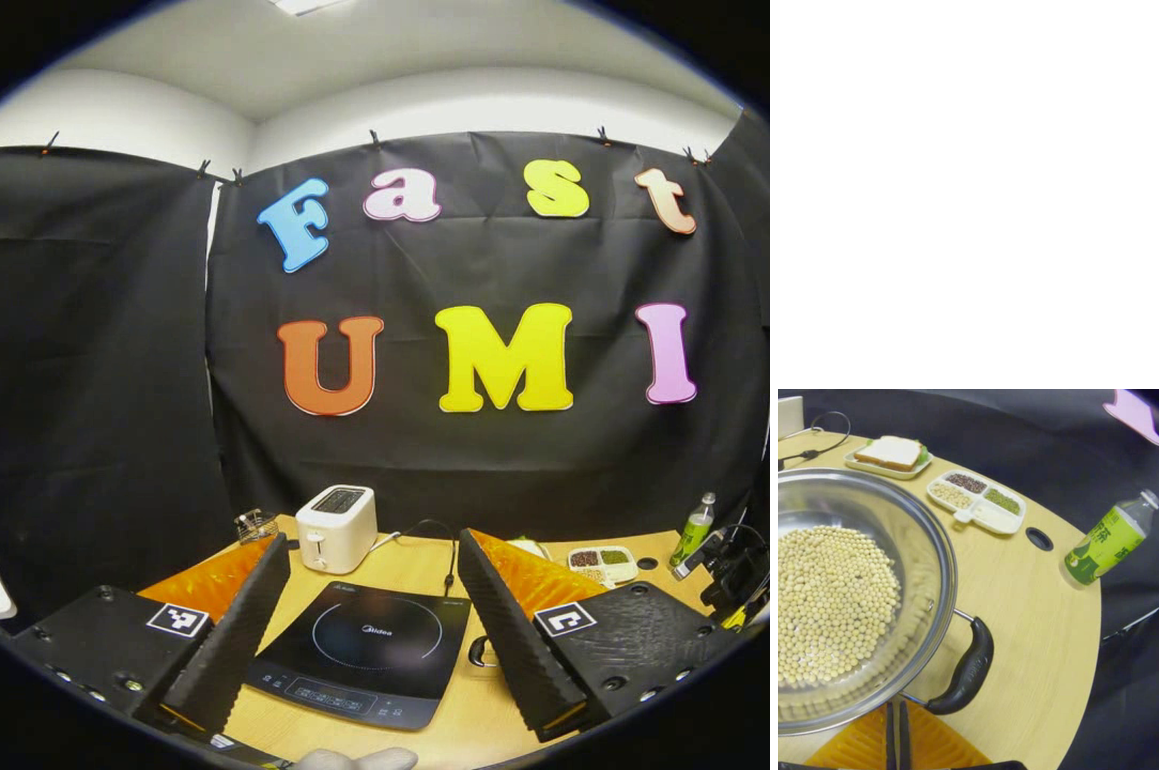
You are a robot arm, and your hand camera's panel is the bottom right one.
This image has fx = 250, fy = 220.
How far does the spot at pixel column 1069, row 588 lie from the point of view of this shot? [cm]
The camera is 36.6 cm from the spot at pixel column 1069, row 588.
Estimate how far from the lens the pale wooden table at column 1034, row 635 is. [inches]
11.0 in, roughly.
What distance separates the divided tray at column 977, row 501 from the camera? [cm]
Roughly 39.3 cm from the viewpoint.
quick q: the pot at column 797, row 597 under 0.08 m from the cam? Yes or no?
No
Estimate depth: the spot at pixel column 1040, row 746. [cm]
Somewhere near 19.6 cm.
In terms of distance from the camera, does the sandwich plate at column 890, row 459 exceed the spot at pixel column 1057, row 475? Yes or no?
No
